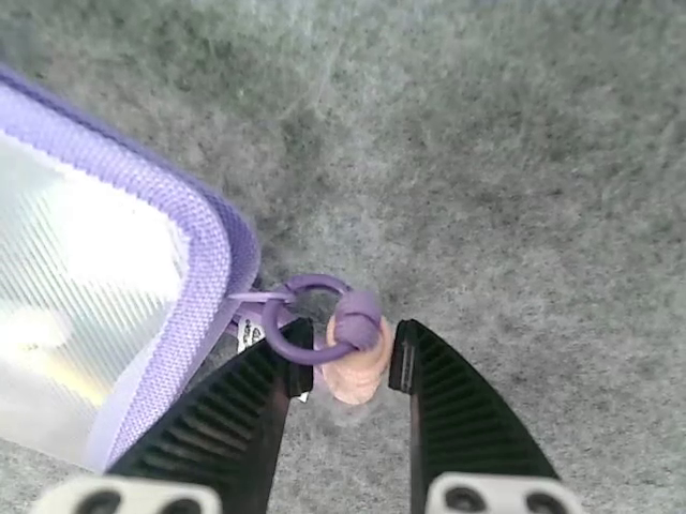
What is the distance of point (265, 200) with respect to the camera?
5.69 inches

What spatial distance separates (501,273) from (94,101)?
0.13 metres

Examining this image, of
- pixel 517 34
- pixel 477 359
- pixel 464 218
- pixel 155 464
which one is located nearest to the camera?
pixel 155 464

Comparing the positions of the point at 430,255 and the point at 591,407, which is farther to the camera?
the point at 591,407

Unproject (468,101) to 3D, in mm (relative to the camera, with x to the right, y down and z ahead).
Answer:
(30, -41, 127)

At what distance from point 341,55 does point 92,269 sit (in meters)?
0.10

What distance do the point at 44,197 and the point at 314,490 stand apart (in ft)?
0.51

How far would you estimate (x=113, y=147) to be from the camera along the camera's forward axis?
0.10 meters

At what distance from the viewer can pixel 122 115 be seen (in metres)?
0.14

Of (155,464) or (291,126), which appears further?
(291,126)

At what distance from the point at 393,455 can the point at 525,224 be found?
11.0cm

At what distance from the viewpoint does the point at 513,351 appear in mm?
166

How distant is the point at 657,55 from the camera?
0.12m

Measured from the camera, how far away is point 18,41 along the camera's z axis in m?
0.13

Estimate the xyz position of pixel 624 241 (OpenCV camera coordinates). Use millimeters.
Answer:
(80, -5, 144)

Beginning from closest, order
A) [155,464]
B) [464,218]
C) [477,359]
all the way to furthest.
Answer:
[155,464], [464,218], [477,359]

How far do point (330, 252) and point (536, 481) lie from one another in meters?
0.09

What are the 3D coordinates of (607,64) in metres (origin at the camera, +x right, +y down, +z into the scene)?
(0.063, -0.048, 0.121)

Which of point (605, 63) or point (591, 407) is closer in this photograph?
point (605, 63)

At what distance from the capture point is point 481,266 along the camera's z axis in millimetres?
151

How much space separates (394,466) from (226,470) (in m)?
0.14

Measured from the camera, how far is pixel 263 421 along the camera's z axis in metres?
0.09

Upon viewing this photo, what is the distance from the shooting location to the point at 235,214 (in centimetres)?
11.5
